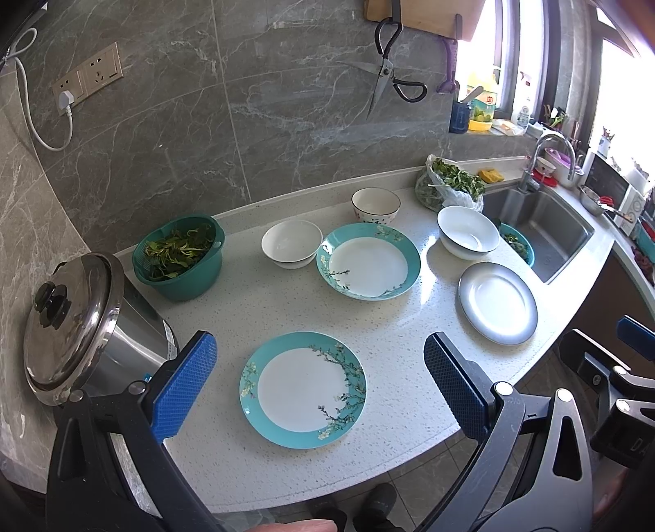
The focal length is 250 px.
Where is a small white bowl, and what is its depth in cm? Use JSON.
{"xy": [292, 244], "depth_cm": 73.1}
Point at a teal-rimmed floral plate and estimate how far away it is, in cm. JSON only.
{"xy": [303, 389], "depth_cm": 46.7}
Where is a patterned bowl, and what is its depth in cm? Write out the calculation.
Position in the image: (376, 205)
Edge pixels: (350, 201), (399, 209)
Span in pixels = sqrt((399 - 350)**2 + (209 - 201)**2) = 50 px
True span ~ 16.0 cm
Distance = focal length * true span / span in pixels = 250 * 16.0 / 50 = 80.0 cm
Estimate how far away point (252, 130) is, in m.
0.600
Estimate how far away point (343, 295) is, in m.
0.627
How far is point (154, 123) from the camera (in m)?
0.463
